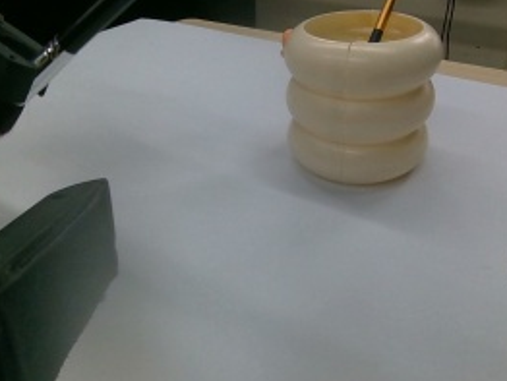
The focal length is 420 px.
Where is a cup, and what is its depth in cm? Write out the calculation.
Position in the image: (360, 97)
Edges: (287, 96), (434, 96)
Apparent size = 434 - 287 = 147 px
True size ≈ 9.7 cm
Distance from the camera = focal length · true size / apparent size = 420 · 9.7 / 147 = 27.7 cm
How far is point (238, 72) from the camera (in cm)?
48.7
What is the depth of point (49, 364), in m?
0.063
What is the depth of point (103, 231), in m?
0.077
